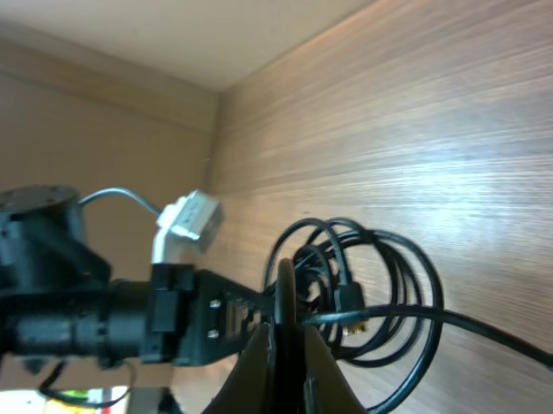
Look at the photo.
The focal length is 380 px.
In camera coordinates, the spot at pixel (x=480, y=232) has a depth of 318 millimeters.
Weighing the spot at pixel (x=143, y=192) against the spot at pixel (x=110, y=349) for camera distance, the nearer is the spot at pixel (x=110, y=349).
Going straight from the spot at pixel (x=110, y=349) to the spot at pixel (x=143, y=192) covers 727 millimeters.
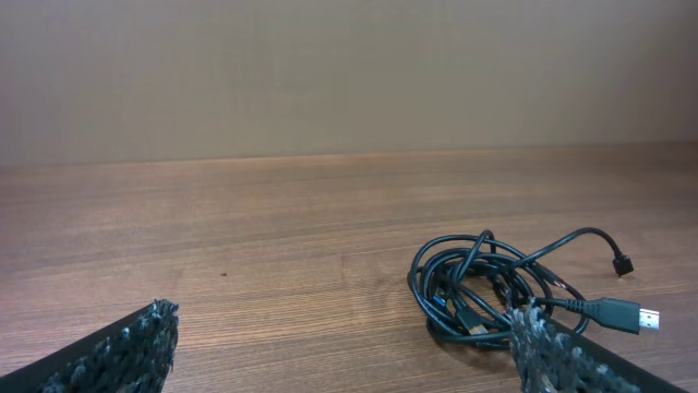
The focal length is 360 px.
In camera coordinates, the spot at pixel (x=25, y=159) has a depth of 552 millimeters.
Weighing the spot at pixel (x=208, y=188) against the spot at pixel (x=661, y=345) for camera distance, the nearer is the spot at pixel (x=661, y=345).
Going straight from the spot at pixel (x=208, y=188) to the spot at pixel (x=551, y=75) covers 621 millimeters.
